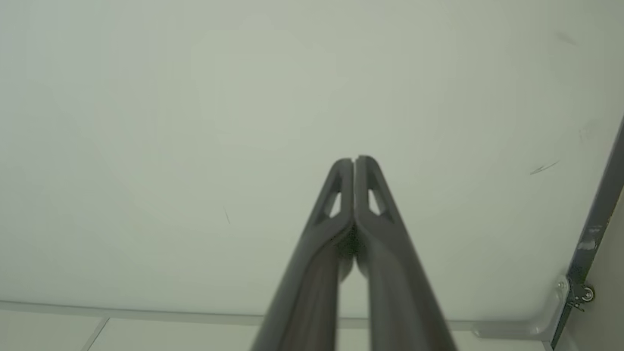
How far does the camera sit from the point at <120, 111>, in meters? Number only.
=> 0.810
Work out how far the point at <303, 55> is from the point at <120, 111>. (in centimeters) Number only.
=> 40.3
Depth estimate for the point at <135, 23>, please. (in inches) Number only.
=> 28.0
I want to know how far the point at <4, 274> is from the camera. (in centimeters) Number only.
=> 114.9
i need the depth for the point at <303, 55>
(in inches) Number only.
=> 28.4
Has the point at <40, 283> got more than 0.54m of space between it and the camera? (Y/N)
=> Y
